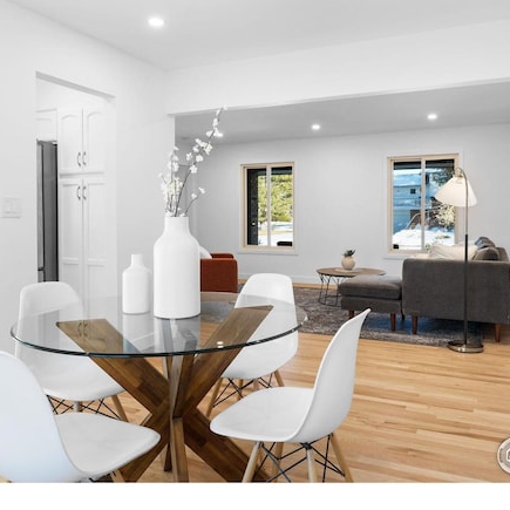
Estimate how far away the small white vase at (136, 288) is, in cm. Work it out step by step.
Opposite edges: (136, 253), (136, 314)
Actual span ≈ 26.4 cm
Span in pixels = 314 - 253 = 61 px
Focal length ≈ 510 px
Depth = focal length · actual span / span in pixels = 510 · 26.4 / 61 = 220.7 cm
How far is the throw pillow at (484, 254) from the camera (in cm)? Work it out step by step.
Opposite edges: (472, 257), (500, 258)
Actual span ≈ 25.5 cm
Span in pixels = √((500 - 472)² + (258 - 257)²) = 28 px
Depth = focal length · actual span / span in pixels = 510 · 25.5 / 28 = 464.5 cm
